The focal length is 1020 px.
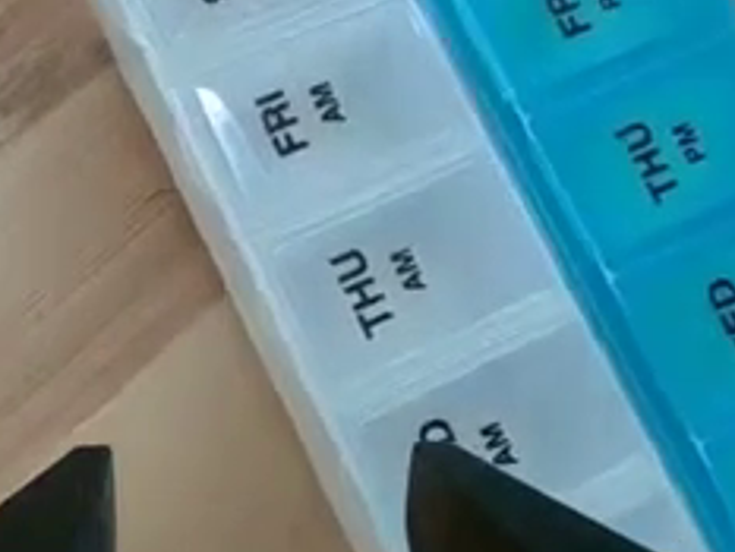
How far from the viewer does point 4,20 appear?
0.587ft

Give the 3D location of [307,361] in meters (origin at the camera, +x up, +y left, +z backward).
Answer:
(-0.012, 0.009, -0.146)

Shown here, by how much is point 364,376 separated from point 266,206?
0.028 metres

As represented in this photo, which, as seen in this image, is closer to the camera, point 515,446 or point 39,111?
point 515,446

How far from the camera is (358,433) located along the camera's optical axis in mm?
146

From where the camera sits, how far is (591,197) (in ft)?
0.522

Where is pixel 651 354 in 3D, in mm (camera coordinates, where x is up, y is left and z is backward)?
(-12, -40, -155)

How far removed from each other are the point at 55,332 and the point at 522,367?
7.7 cm

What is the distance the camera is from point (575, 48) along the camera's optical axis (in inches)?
6.44

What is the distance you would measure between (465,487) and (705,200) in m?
0.086

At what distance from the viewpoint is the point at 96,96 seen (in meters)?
0.180

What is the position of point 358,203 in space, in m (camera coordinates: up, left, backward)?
(0.010, 0.002, -0.151)

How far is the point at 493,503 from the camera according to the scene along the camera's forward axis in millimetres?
92

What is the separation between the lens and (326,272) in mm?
148

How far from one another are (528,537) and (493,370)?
0.225 ft

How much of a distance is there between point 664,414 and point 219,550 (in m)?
0.073

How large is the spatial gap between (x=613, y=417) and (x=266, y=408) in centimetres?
5.7

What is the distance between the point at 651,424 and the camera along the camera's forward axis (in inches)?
6.13

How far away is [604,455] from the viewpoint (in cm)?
15.3
